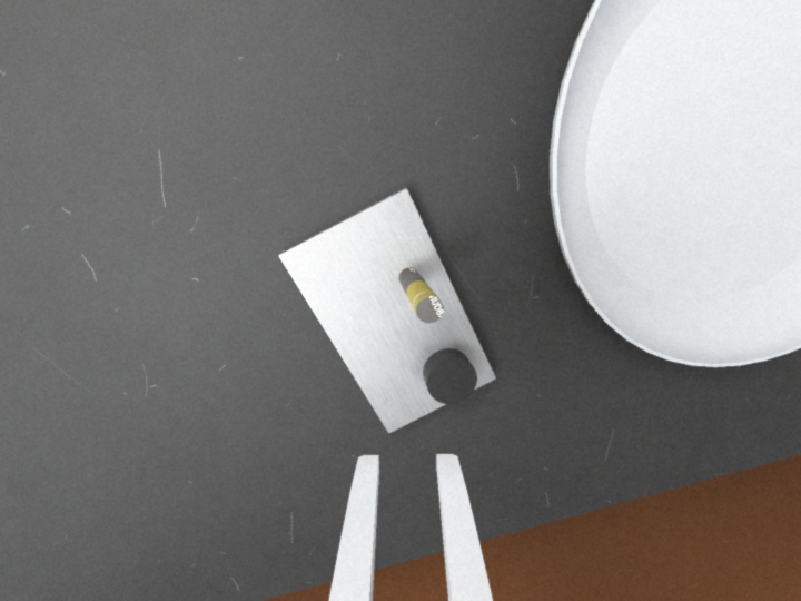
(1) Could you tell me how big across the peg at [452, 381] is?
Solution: 0.031 metres
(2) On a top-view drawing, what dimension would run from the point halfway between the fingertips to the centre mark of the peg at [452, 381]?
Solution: 0.050 metres
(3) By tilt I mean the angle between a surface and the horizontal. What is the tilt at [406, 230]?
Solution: 0°
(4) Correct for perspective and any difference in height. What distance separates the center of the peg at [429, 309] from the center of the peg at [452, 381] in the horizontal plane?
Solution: 0.065 metres
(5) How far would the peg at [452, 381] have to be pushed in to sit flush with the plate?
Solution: 0.013 metres
